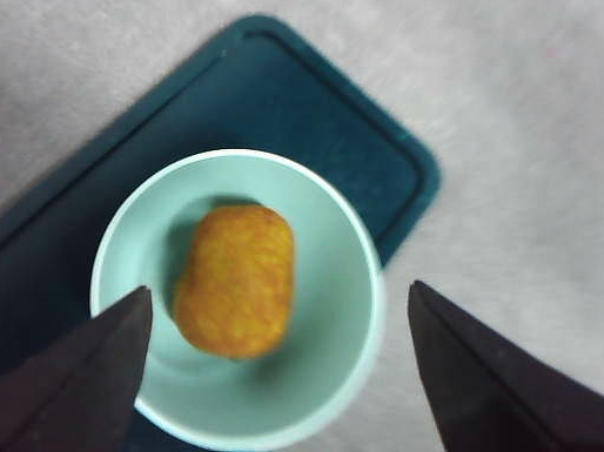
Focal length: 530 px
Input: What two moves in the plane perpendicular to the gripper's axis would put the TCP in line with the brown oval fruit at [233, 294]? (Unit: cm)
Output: 2.3 centimetres to the left, 6.3 centimetres down
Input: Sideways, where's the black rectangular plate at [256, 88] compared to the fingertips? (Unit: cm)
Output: 1.7 centimetres to the left
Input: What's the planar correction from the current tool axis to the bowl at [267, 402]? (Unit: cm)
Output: 0.8 centimetres to the left, 10.4 centimetres down
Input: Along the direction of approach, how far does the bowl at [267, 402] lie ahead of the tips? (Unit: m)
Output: about 0.078 metres
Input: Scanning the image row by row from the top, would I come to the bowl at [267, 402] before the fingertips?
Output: no
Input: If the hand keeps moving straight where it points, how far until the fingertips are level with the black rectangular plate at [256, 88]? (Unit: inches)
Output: about 8.5 inches
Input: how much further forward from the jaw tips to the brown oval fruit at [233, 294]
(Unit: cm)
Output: about 9.7 centimetres
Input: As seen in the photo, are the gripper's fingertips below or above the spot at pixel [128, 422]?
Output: above
